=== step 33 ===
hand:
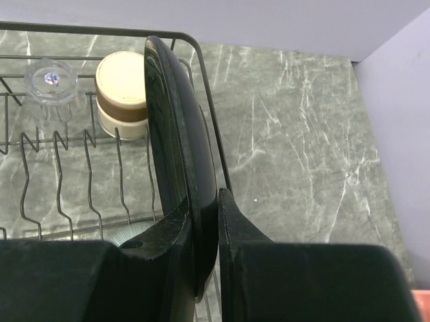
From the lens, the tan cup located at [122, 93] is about 274 millimeters away.
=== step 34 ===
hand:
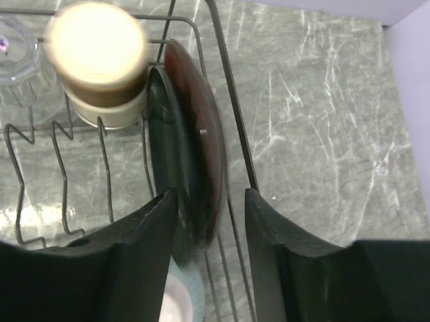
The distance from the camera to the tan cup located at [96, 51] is 187 millimeters.
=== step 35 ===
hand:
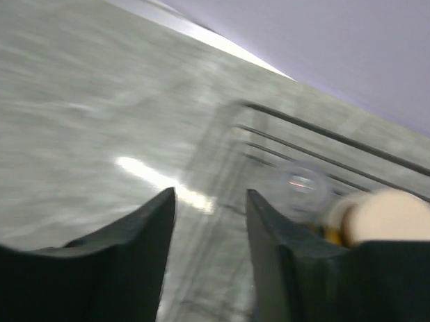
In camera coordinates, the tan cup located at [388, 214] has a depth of 202 millimeters.
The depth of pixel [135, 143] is 346 millimeters.
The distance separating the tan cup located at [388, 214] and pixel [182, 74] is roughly 281 millimeters.
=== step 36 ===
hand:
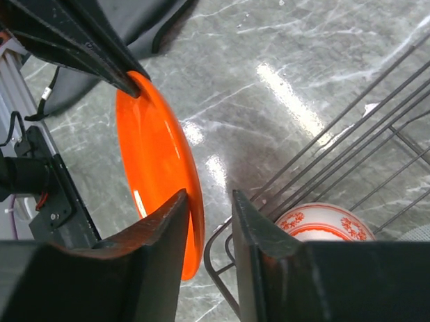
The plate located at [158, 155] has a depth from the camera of 211 millimeters.
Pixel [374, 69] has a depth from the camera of 300 millimeters.
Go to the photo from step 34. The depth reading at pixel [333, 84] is 399 millimeters.
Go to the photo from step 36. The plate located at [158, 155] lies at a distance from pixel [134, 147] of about 40 millimeters.
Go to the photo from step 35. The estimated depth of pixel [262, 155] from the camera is 328 millimeters.
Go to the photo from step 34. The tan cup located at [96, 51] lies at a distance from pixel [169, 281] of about 175 millimeters.
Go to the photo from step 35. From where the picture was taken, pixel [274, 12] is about 286 millimeters away.
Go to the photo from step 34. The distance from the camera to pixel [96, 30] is 191 millimeters.
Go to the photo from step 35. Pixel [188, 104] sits 351 millimeters from the camera.
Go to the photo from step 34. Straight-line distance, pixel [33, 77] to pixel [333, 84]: 370 millimeters.
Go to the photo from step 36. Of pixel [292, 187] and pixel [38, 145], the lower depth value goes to pixel [292, 187].
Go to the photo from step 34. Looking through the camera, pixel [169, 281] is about 209 millimeters away.
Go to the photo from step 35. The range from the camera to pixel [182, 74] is 360 millimeters.
